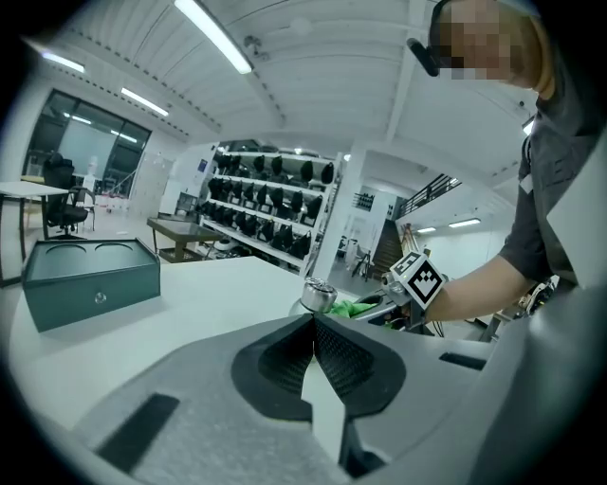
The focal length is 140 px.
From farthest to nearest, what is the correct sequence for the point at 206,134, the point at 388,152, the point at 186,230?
1. the point at 206,134
2. the point at 388,152
3. the point at 186,230

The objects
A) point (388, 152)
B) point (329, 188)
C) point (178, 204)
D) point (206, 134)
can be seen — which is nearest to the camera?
point (329, 188)

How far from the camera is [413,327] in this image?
7.70 inches

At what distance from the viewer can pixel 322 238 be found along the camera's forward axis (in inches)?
82.62

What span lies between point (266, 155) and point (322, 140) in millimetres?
1171

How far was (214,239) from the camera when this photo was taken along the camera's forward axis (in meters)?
1.37

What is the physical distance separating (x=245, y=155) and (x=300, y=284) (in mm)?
2194

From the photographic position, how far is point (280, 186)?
171.5cm

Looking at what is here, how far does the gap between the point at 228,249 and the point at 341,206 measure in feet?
6.20

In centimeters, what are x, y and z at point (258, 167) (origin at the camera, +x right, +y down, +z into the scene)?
(-71.2, -104.3, 179.9)

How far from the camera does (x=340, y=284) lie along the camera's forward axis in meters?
2.37

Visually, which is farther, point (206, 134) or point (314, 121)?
point (206, 134)

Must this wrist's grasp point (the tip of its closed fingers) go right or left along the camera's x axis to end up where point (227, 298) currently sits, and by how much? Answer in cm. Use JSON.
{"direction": "left", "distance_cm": 20.9}

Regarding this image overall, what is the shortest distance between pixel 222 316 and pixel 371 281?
3511 mm

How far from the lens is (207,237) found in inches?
49.14

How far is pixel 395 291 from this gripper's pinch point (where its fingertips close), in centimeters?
18.7

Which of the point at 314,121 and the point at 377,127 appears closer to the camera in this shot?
the point at 377,127

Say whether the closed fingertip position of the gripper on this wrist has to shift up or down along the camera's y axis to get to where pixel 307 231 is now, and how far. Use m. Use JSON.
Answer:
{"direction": "up", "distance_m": 0.172}

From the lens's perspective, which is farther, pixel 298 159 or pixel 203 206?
pixel 203 206

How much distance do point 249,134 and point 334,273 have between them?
363.4 cm

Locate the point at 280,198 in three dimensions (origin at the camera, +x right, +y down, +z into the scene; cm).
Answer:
(-35.8, -53.2, 168.5)

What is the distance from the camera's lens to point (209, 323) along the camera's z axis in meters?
0.21

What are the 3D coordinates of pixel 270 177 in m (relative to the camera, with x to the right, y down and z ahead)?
(-0.573, -0.952, 1.970)

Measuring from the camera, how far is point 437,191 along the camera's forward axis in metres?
3.60

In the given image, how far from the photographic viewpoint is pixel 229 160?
1947mm

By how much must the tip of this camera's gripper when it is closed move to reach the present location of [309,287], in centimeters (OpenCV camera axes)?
(-0.8, 1.4, 9.7)

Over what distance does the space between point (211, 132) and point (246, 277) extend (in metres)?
4.69
